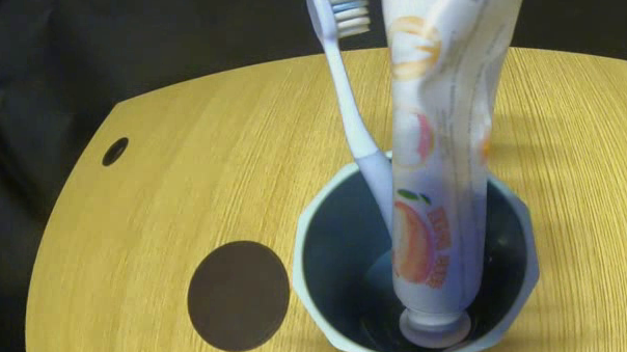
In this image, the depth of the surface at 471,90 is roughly 67 mm.
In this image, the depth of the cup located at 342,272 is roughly 122 mm.
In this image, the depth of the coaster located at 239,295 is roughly 231 mm.
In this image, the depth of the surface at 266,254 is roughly 244 mm.
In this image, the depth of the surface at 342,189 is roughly 116 mm.
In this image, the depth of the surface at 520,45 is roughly 295 mm.
